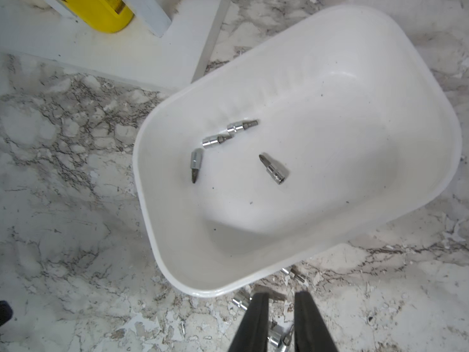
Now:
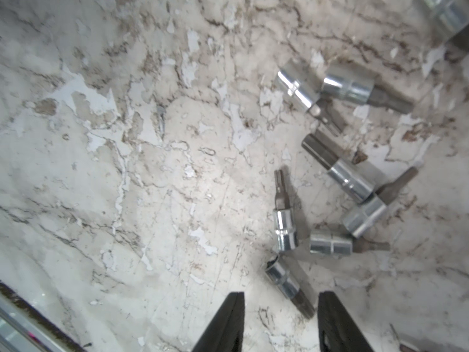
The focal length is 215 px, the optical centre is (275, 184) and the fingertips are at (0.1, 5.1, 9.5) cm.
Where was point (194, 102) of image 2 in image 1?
[199, 314]
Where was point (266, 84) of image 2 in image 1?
[229, 300]
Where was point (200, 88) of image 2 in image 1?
[201, 307]
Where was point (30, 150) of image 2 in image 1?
out of view
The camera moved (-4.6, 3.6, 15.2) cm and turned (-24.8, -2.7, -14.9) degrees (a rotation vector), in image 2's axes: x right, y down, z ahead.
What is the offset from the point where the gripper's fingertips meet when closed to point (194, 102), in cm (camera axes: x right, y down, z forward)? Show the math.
Same point in image 1: (199, 314)
Lens distortion: small, but non-square pixels can throw off triangulation
Depth by eye ~ 10.3 cm
Right of the camera ~ -3.9 cm
Down from the camera ~ -3.7 cm
Offset = (right, down, depth) - fingertips = (-3.9, -3.7, 10.3) - (0.1, 5.1, 9.5) = (-4.0, -8.8, 0.8) cm
If I closed now, would that point be between the fingertips? no
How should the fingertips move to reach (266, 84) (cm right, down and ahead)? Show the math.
Same point in image 1: (229, 300)
Lens distortion: small, but non-square pixels can throw off triangulation
Depth by eye ~ 9.4 cm
Right of the camera ~ -0.4 cm
Down from the camera ~ -4.1 cm
Offset = (right, down, depth) - fingertips = (-0.4, -4.1, 9.4) - (0.1, 5.1, 9.5) = (-0.5, -9.2, -0.1) cm
If I closed now, would that point be between the fingertips? no
